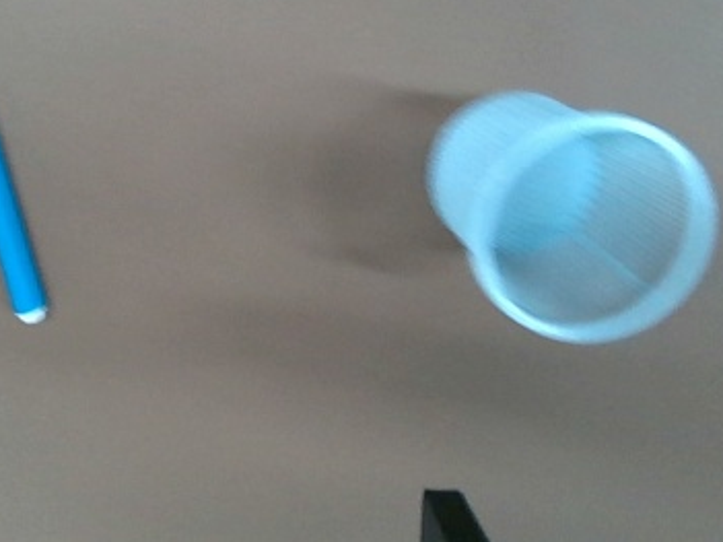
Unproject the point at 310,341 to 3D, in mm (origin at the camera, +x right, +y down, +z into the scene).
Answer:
(-28, 37, 426)

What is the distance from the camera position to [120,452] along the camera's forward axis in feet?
1.428

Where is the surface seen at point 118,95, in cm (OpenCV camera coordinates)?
(-11.7, -8.5, 37.0)

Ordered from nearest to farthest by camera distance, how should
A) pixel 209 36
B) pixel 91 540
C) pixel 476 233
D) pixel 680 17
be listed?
pixel 476 233 → pixel 209 36 → pixel 680 17 → pixel 91 540

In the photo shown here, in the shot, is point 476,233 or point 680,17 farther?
point 680,17

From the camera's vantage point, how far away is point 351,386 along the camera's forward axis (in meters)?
0.438

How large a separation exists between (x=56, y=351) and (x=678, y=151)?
30.9 cm

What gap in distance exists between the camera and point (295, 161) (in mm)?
392

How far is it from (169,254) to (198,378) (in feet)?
0.234

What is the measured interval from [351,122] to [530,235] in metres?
0.107

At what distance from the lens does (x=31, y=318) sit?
0.395 m

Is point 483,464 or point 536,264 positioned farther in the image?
point 483,464

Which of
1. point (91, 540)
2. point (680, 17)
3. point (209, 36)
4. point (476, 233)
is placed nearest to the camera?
point (476, 233)

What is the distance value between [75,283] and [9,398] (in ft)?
0.258

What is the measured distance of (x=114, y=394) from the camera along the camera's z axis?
42.3 cm

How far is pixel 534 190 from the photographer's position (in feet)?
1.342

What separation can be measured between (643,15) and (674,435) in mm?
230

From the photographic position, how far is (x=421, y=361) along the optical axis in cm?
43.8

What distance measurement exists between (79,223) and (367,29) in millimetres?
172

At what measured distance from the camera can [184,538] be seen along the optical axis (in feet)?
1.505

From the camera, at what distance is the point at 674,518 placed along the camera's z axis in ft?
1.612

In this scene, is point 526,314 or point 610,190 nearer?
point 526,314

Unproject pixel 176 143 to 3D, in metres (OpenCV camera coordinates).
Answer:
(-0.091, -0.063, 0.381)
